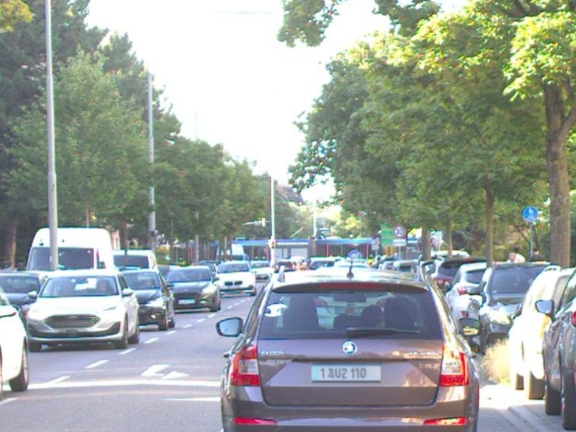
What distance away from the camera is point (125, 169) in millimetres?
79535

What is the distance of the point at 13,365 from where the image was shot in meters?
30.6

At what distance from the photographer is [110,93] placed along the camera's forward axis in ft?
257

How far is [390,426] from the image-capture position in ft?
55.0

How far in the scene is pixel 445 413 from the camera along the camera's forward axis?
16.9m

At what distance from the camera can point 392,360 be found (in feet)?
55.2

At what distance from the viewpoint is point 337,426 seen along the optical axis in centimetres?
1678

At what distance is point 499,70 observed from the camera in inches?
1332

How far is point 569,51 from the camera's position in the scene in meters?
31.9
